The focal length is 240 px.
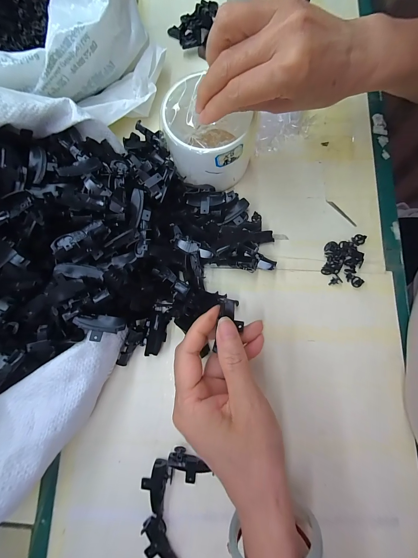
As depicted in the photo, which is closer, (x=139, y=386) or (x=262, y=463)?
(x=262, y=463)

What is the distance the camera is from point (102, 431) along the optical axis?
9.41 inches

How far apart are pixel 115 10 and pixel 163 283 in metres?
0.268

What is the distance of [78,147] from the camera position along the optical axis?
22.3 cm

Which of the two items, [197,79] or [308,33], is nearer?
[308,33]

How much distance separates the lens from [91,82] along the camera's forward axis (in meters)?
0.245

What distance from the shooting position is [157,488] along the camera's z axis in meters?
0.230

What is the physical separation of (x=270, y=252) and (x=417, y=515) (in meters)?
0.253

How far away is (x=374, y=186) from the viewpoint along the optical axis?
25.6 centimetres

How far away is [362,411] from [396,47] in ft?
1.013

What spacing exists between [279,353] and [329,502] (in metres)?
0.123

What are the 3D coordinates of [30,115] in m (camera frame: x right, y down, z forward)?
(-0.149, -0.138, 0.185)

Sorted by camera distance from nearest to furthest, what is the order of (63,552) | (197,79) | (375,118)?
1. (197,79)
2. (63,552)
3. (375,118)

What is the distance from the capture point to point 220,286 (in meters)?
0.254

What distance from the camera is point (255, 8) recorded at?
13.3cm

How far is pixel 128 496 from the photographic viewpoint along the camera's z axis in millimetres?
233

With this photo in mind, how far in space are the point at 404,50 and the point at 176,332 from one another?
300 mm

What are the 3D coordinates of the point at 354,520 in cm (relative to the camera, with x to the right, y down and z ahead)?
(12.1, 19.8, 22.3)

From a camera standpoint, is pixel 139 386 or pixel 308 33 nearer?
pixel 308 33

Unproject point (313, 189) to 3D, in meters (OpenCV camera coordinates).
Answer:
(0.116, -0.102, 0.260)

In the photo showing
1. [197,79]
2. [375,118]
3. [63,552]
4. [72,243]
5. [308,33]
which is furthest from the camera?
[375,118]

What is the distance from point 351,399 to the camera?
0.806ft

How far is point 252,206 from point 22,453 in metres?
0.289
